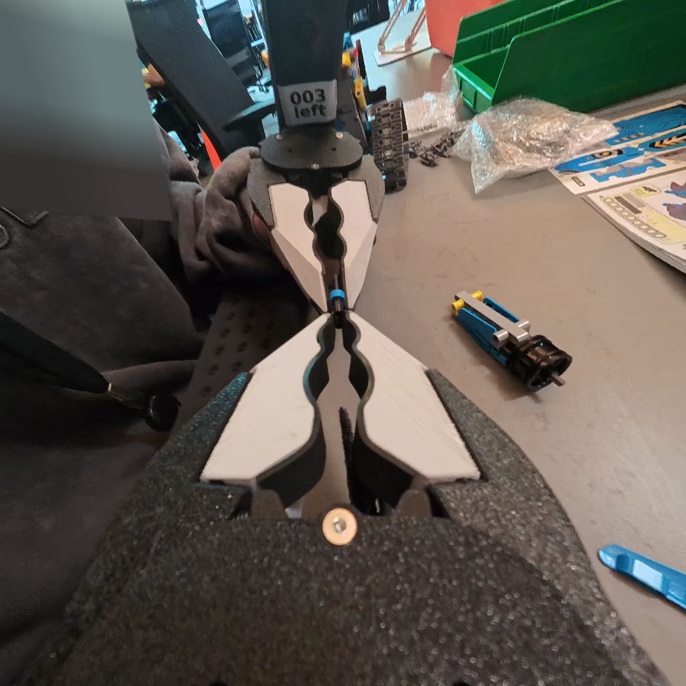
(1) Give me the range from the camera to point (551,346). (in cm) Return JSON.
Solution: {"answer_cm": 17.7}
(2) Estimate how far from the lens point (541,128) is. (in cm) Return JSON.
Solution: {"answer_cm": 30.0}
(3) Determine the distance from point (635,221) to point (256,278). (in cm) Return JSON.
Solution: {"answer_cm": 35.1}
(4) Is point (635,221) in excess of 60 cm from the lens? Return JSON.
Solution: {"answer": false}
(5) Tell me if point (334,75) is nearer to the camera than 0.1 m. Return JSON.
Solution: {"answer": false}
